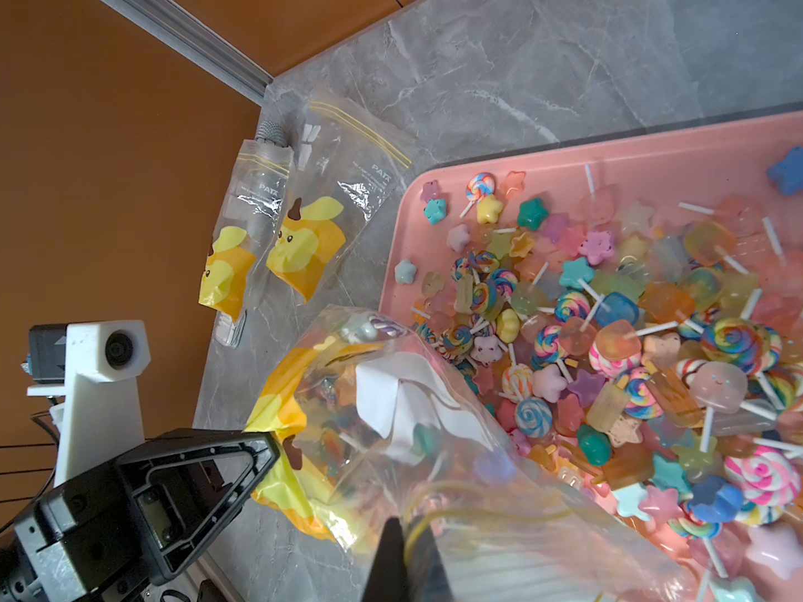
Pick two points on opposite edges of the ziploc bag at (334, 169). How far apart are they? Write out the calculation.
Real span ≈ 16.4 cm
Opposite edges: (276, 239), (377, 120)
Span in pixels = √((377 − 276)² + (239 − 120)²) = 156 px
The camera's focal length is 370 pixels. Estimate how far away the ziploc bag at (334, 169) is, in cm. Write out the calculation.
Depth = focal length × real span / span in pixels = 370 × 16.4 / 156 = 38.9 cm
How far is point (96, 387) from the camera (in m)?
0.208
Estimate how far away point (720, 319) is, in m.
0.194
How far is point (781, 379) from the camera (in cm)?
18.0
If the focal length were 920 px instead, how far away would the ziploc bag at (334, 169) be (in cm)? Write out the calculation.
Depth = focal length × real span / span in pixels = 920 × 16.4 / 156 = 96.7 cm
